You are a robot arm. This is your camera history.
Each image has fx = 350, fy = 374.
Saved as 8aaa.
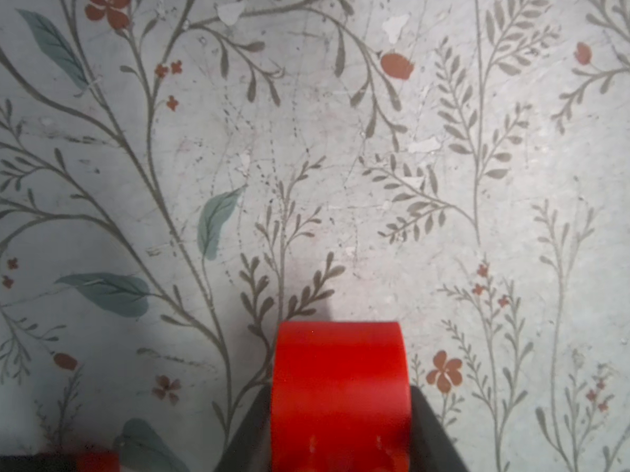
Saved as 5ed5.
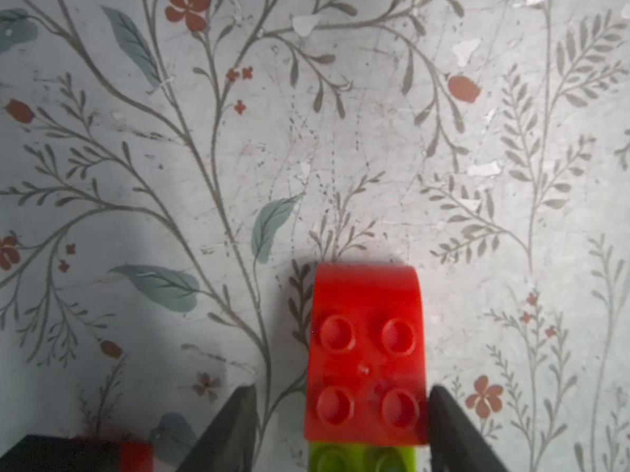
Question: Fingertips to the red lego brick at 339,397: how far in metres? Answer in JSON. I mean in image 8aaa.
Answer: {"estimate_m": 0.019}

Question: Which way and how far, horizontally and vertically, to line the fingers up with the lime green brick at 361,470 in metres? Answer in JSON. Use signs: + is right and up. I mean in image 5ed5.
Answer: {"right_m": 0.006, "up_m": -0.014}

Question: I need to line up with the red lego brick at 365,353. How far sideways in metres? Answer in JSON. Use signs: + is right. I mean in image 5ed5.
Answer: {"right_m": 0.008}

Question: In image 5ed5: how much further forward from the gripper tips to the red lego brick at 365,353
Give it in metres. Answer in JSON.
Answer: {"estimate_m": 0.005}

